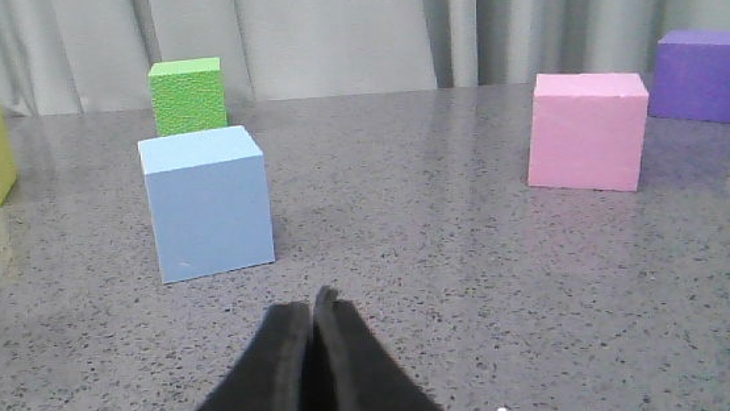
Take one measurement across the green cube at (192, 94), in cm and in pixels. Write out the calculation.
Real size ≈ 5.9 cm
Opposite edges: (153, 100), (222, 90)
Size in pixels = sqrt((222 - 153)^2 + (100 - 90)^2) = 70 px
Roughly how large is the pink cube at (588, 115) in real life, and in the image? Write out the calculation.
Real size ≈ 7.6 cm
Opposite edges: (585, 187), (591, 74)
Size in pixels = sqrt((591 - 585)^2 + (187 - 74)^2) = 113 px
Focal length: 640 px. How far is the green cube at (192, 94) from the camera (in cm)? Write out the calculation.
Depth = focal length * real size / size in pixels = 640 * 5.9 / 70 = 53.9 cm
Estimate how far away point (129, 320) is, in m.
0.304
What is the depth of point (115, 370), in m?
0.270
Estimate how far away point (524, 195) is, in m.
0.406
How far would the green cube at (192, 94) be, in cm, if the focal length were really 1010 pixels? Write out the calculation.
Depth = focal length * real size / size in pixels = 1010 * 5.9 / 70 = 85.1 cm
